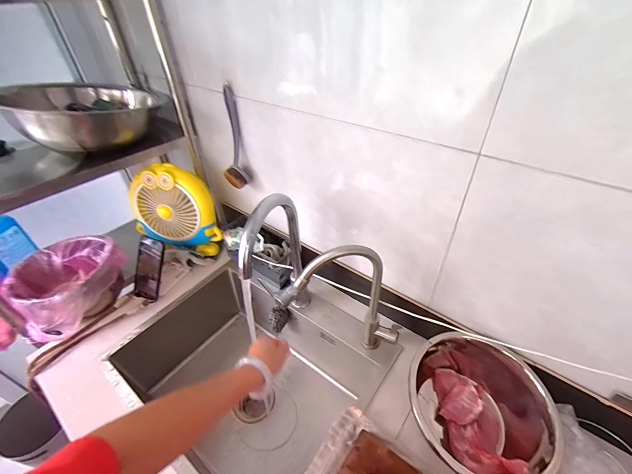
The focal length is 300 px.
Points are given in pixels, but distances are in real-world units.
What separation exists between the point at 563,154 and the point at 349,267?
46.2 cm

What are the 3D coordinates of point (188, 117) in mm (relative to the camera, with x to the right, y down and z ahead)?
(-346, -324, 829)

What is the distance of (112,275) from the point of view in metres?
0.752

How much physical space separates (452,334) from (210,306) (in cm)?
66.9

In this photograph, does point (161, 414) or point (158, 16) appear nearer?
point (161, 414)

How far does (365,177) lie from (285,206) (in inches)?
6.49

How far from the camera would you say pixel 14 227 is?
2.716 feet

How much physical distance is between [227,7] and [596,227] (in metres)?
0.737

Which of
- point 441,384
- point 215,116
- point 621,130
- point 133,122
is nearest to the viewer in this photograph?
point 621,130

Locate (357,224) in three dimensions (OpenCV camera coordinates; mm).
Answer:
(90, -28, 666)

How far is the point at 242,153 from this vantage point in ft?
2.526

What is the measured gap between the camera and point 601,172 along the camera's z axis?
0.364m

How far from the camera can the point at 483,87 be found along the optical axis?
0.395m

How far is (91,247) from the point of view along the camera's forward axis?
32.54 inches

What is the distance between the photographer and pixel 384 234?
631mm

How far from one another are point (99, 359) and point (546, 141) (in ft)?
3.047

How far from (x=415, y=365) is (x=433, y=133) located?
390 millimetres

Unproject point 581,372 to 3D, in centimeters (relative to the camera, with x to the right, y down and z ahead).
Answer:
(44.6, 22.7, 51.3)

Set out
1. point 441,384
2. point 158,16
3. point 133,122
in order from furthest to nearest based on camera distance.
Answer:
point 133,122, point 158,16, point 441,384

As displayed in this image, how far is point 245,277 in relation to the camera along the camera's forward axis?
511 millimetres

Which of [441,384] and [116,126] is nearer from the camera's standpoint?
[441,384]

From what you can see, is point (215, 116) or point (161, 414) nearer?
point (161, 414)

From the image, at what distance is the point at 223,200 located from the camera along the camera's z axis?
1016 millimetres
